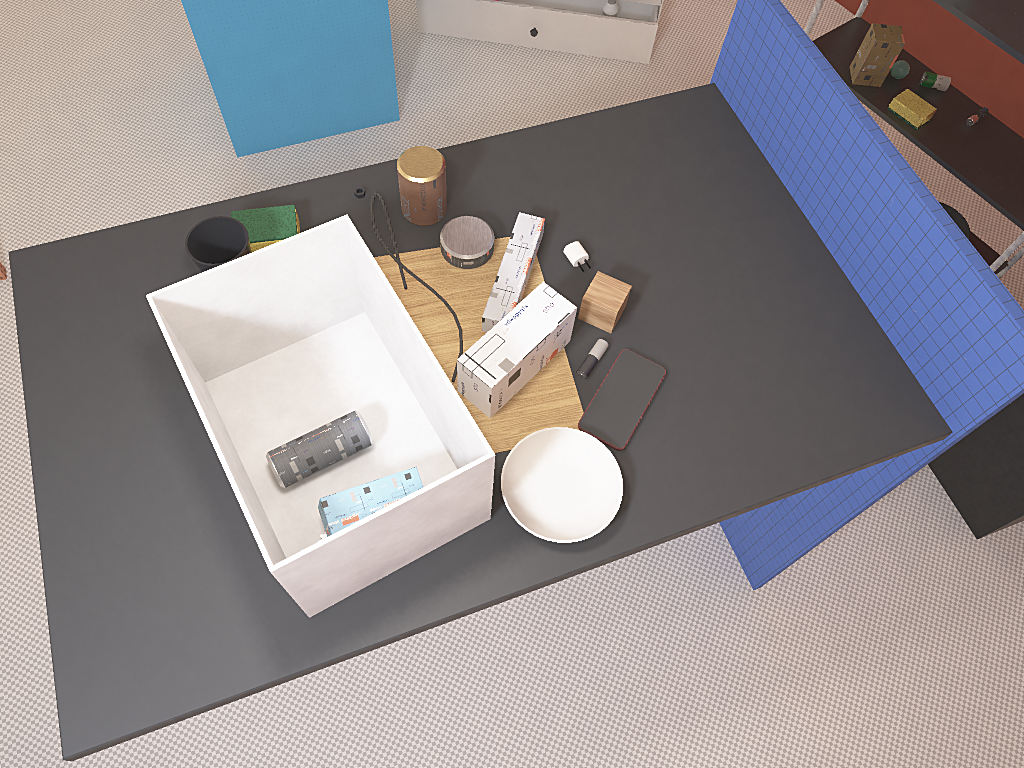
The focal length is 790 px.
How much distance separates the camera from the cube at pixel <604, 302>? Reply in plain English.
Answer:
The cube at pixel <604, 302> lies at roughly 116.5 cm from the camera.
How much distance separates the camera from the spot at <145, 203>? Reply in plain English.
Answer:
The spot at <145, 203> lies at roughly 244.8 cm from the camera.
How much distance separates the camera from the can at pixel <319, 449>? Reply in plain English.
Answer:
The can at pixel <319, 449> lies at roughly 103.5 cm from the camera.
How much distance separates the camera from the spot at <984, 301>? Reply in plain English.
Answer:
The spot at <984, 301> lies at roughly 103.1 cm from the camera.
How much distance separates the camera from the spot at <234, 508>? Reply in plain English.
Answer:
The spot at <234, 508> lies at roughly 105.0 cm from the camera.
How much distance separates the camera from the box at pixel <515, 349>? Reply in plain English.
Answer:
The box at pixel <515, 349> lies at roughly 107.4 cm from the camera.
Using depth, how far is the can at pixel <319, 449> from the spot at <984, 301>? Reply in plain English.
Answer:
distance from the can at pixel <319, 449> to the spot at <984, 301> is roughly 89.0 cm
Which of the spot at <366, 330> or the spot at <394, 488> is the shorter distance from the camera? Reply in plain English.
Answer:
Depth-wise, of the spot at <366, 330> and the spot at <394, 488>, the nearer is the spot at <394, 488>.
